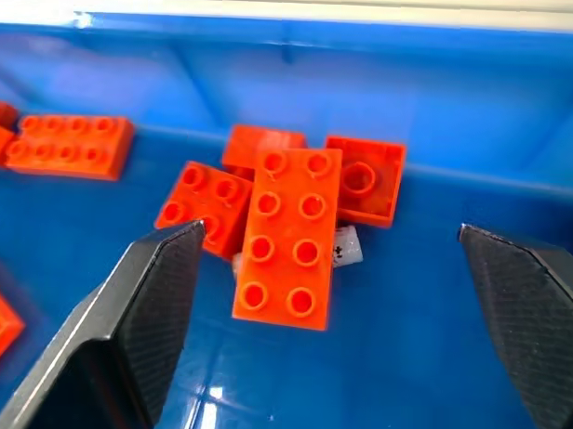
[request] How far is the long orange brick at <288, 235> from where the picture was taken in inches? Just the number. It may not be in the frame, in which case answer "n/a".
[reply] 4.7
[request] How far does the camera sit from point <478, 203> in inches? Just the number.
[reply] 5.2
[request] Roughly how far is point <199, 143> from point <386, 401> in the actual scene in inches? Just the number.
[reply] 5.0
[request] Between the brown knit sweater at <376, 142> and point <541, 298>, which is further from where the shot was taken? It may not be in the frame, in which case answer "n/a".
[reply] n/a
